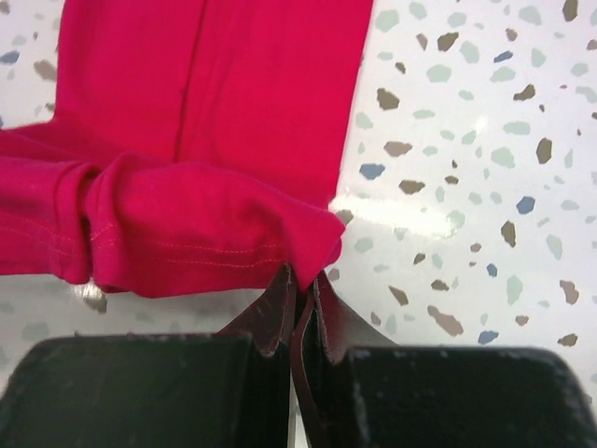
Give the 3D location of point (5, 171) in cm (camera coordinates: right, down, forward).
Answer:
(-11.1, -2.2, 13.3)

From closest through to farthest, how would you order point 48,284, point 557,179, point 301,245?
point 301,245 → point 48,284 → point 557,179

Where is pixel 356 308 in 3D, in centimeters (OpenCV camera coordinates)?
(3.7, 5.7, 26.7)

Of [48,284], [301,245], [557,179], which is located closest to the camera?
[301,245]

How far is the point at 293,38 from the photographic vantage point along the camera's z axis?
276 millimetres

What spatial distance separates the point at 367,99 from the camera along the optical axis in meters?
0.28

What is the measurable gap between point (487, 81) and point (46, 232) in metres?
0.30

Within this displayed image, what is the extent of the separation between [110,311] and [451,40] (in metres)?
0.33

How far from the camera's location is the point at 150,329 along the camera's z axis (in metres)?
0.26

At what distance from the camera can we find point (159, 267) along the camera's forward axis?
0.14 meters

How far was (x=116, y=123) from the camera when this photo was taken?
26.4 cm

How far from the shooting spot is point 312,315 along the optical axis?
0.10 metres

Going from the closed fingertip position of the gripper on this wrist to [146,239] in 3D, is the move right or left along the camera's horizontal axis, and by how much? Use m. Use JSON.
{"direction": "left", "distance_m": 0.057}

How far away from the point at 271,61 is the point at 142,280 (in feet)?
0.67

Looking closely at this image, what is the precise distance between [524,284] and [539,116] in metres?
0.13

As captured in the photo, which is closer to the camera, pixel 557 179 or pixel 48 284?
pixel 48 284

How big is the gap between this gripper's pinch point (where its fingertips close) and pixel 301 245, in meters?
0.03

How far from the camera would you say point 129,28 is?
0.27 metres

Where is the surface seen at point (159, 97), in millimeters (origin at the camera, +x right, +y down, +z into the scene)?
(-108, -97, 267)

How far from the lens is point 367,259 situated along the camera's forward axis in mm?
271

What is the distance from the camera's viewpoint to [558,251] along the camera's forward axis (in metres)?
0.28

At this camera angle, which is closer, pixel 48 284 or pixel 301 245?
pixel 301 245

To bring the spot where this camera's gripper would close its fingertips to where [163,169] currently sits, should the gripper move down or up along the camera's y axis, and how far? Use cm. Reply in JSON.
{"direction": "up", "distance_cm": 4.1}

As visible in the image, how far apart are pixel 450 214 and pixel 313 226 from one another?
0.18 metres

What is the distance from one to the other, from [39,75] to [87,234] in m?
0.22

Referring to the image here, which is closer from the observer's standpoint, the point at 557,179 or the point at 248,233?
the point at 248,233

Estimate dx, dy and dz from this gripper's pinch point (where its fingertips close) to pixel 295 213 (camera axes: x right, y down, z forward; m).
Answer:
(-0.002, -0.024, -0.017)
